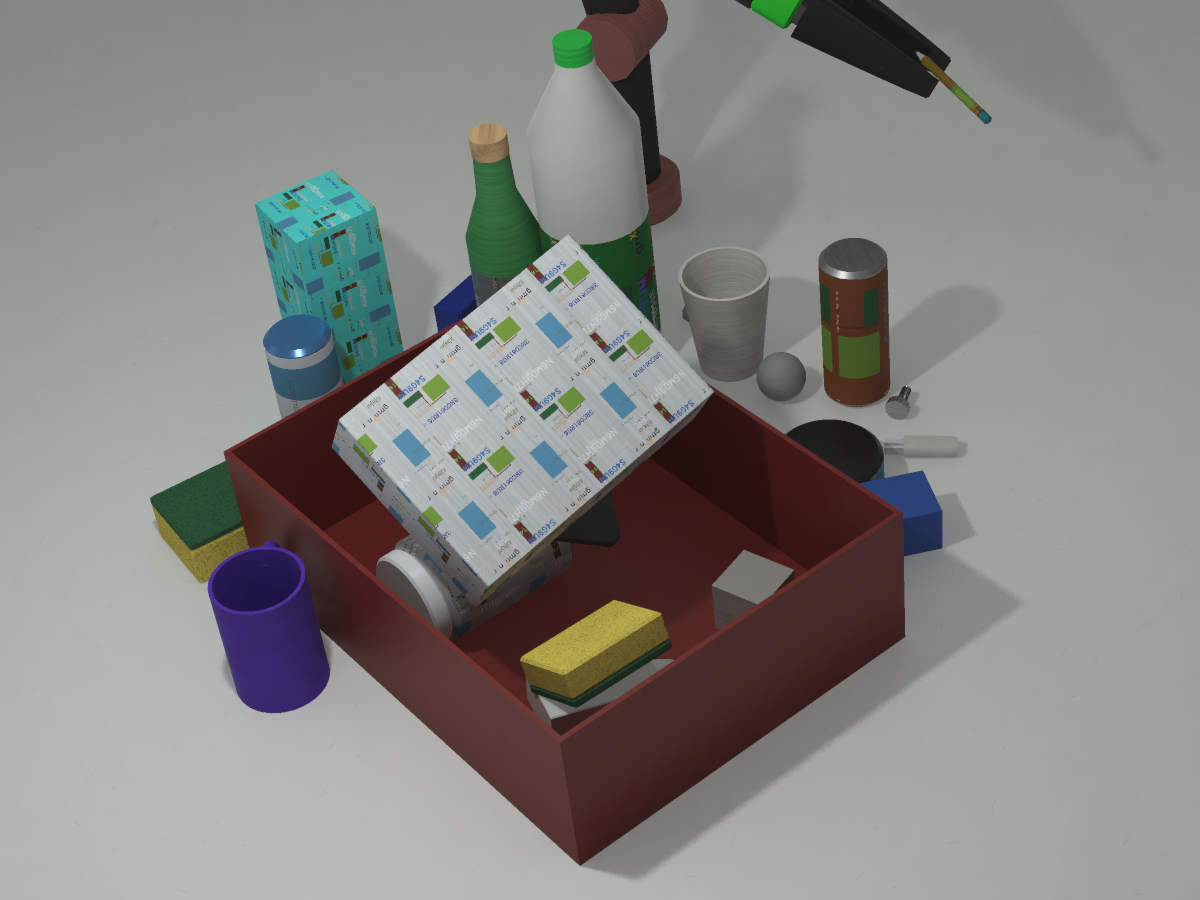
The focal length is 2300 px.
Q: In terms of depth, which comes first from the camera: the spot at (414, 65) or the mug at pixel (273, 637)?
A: mug at pixel (273, 637)
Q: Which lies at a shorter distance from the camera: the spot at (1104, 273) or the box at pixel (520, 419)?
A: box at pixel (520, 419)
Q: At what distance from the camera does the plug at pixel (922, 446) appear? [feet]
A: 5.8
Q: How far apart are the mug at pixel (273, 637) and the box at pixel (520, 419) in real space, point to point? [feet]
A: 0.8
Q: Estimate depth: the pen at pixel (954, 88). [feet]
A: 6.1
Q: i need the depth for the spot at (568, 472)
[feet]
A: 5.1
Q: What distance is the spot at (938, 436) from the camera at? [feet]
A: 5.9
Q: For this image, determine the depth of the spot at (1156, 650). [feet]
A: 5.3
